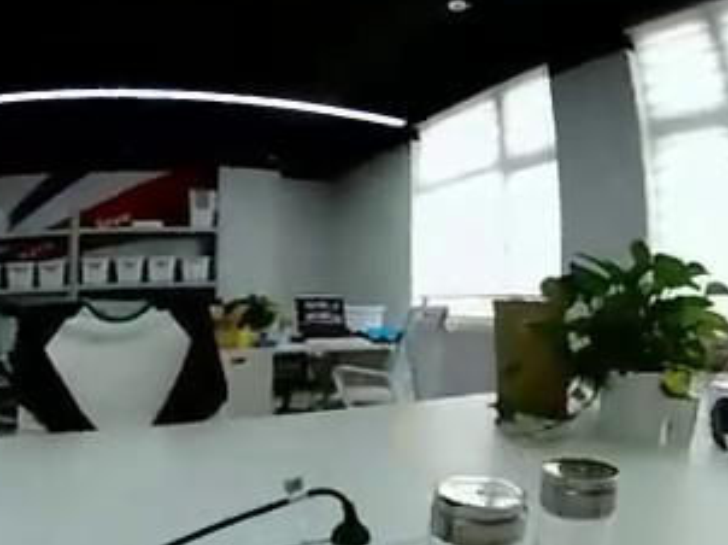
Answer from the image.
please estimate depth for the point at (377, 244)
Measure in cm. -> 503.5 cm
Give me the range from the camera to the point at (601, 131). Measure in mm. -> 2700 mm
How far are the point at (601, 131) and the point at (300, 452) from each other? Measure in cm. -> 271.2 cm
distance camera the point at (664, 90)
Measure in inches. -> 92.6 in
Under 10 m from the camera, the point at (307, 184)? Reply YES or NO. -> YES
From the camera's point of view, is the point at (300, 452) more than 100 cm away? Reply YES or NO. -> NO
